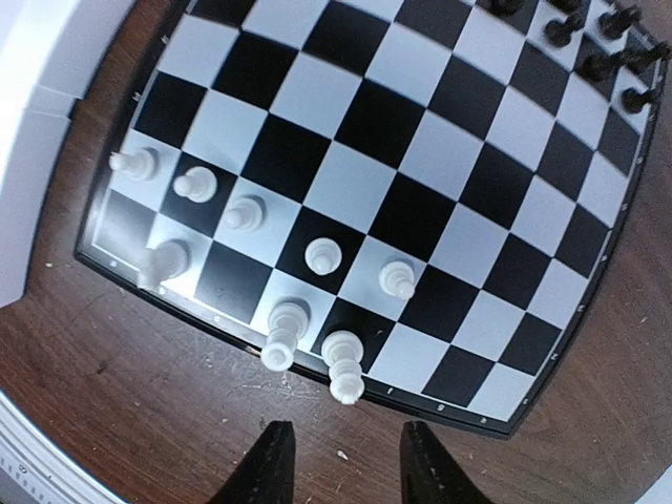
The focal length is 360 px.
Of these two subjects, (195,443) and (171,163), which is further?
(195,443)

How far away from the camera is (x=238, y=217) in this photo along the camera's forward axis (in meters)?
0.145

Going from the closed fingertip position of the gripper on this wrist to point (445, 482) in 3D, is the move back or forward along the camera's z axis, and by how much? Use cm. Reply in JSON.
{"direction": "back", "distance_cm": 3.1}

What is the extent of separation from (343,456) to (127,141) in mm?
220

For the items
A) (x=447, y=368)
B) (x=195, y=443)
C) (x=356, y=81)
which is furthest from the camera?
(x=195, y=443)

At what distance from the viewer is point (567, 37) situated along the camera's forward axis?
14.0 centimetres

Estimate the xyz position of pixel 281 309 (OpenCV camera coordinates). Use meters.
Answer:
(-0.027, 0.027, 0.157)

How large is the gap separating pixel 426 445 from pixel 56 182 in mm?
231

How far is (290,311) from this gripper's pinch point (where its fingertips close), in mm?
74

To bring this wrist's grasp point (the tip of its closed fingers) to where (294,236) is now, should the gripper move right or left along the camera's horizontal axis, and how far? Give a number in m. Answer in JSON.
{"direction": "left", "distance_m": 0.022}

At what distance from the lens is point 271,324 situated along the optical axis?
0.156 metres

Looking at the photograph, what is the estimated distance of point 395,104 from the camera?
14.9cm

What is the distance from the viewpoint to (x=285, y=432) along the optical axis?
3.40 inches

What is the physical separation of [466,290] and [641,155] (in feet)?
0.463

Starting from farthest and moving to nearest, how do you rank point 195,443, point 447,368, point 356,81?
point 195,443 > point 447,368 > point 356,81

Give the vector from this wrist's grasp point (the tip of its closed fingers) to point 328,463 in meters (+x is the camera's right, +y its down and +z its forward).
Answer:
(-0.010, 0.084, 0.110)

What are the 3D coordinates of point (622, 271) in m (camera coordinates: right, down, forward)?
(0.185, 0.015, 0.185)

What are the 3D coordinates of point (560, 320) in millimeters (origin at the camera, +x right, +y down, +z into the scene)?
(122, 40, 171)

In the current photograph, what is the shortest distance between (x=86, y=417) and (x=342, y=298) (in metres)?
0.214

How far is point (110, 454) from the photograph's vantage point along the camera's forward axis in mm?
201

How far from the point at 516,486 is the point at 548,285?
0.582 feet

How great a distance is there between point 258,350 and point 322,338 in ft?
0.107

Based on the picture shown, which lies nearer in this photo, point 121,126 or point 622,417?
point 121,126

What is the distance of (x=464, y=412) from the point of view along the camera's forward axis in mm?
179

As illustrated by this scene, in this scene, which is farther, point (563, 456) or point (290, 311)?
point (563, 456)

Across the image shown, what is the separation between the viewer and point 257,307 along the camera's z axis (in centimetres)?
16.4

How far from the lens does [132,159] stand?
13.6 cm
